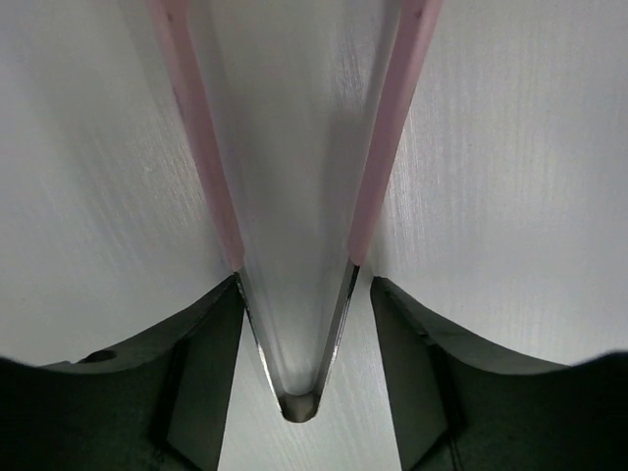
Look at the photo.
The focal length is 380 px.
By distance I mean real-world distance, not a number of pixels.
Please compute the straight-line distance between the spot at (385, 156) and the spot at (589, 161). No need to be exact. 7 centimeters
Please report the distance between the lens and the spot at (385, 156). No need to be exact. 13 centimeters
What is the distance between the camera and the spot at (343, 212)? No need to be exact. 14 centimeters
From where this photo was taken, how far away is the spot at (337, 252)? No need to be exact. 15 centimeters
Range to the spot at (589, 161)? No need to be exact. 13 centimeters
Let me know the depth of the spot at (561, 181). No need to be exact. 14 centimeters
